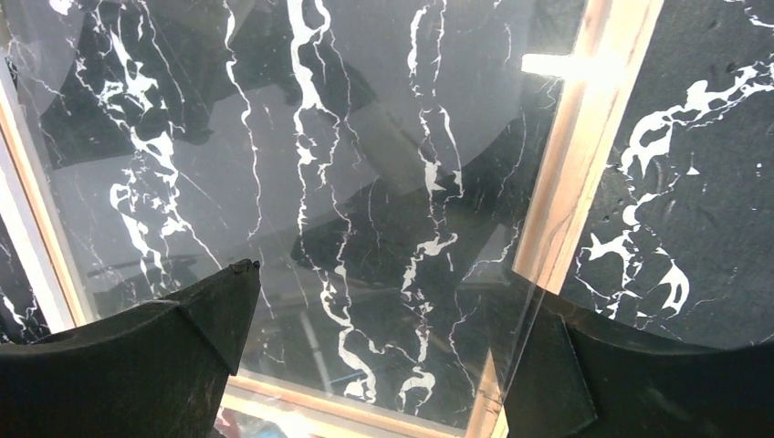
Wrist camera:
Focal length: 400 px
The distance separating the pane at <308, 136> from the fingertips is 3.3 in.
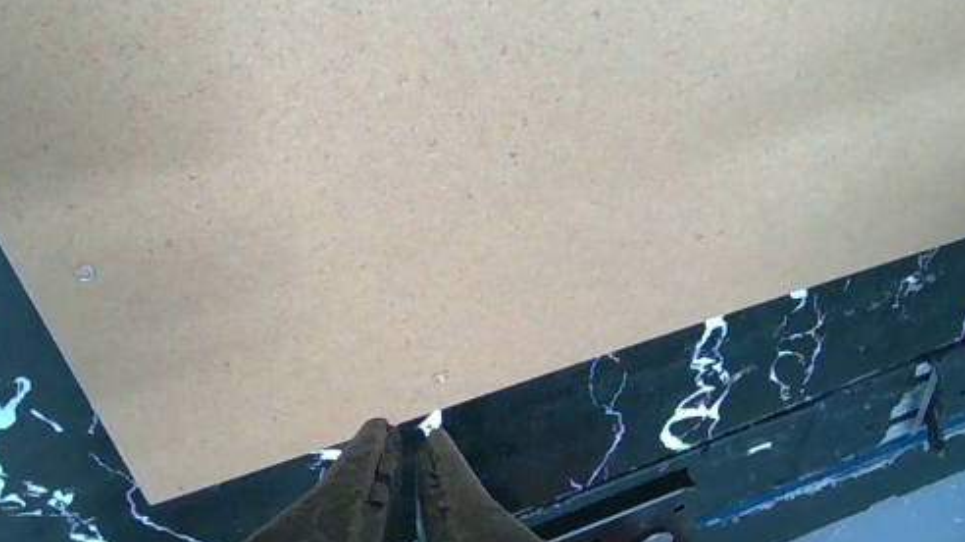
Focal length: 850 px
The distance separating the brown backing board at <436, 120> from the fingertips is 3.3 in.
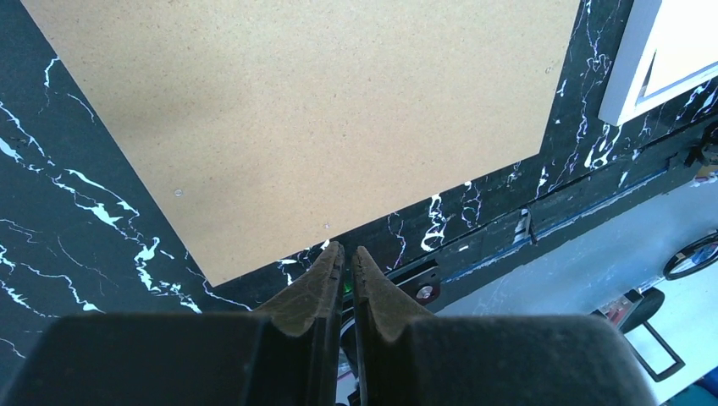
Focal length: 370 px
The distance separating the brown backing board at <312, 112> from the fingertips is 4.1 in.
